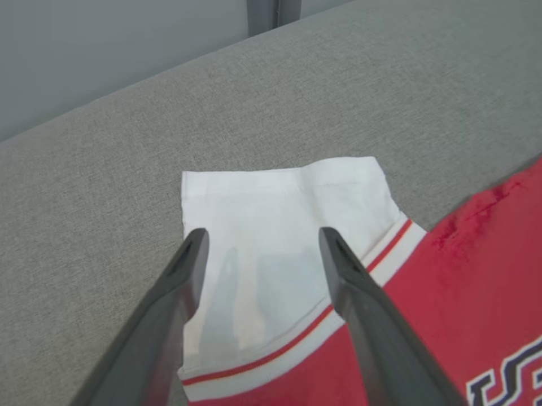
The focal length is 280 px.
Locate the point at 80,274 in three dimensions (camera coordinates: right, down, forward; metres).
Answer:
(-0.116, 0.043, 0.163)

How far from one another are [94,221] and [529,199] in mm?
289

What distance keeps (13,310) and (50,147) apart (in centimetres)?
11.7

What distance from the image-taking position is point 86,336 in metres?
0.15

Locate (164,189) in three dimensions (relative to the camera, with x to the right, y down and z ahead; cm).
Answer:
(-7.1, -0.9, 18.4)

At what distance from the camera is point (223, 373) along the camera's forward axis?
0.467ft

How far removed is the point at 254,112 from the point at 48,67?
38.5cm

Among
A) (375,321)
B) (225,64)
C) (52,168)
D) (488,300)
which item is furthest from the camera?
(225,64)

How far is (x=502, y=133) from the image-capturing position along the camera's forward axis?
200 millimetres

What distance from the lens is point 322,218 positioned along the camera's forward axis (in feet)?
0.56

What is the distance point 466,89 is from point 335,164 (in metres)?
0.13

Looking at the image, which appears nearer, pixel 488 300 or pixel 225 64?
pixel 488 300

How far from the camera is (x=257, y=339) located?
14.9 cm

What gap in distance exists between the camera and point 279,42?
0.24 m

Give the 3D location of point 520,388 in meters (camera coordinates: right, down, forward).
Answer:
(0.139, 0.103, 0.140)

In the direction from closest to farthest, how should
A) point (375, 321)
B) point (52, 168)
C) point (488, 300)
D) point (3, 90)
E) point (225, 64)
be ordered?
point (375, 321) → point (488, 300) → point (52, 168) → point (225, 64) → point (3, 90)

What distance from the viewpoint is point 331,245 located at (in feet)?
0.30

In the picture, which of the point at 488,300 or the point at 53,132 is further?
the point at 53,132

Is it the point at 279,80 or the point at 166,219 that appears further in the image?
the point at 279,80

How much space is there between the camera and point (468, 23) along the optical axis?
9.85 inches

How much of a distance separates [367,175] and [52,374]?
8.65 inches

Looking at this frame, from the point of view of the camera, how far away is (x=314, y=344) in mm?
147

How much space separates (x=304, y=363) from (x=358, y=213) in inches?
3.61
